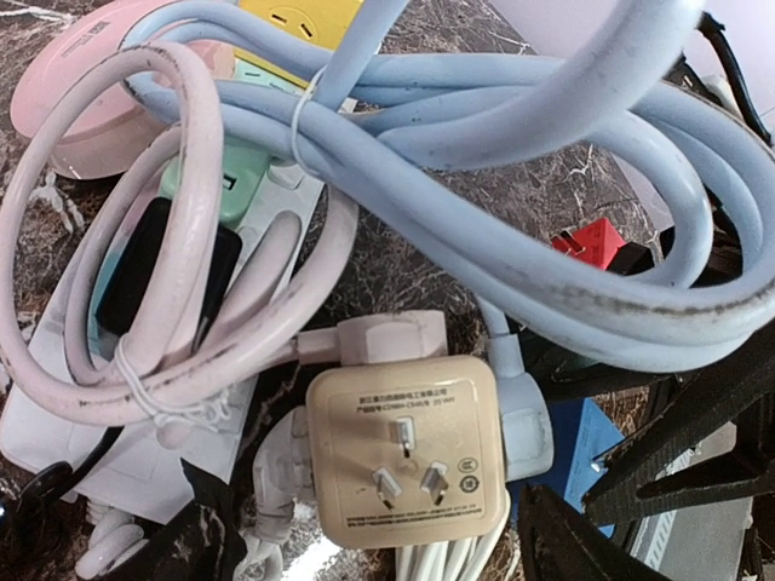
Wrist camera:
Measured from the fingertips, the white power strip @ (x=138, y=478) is 7.8 centimeters away.
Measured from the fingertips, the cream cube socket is 2.5 centimeters away.
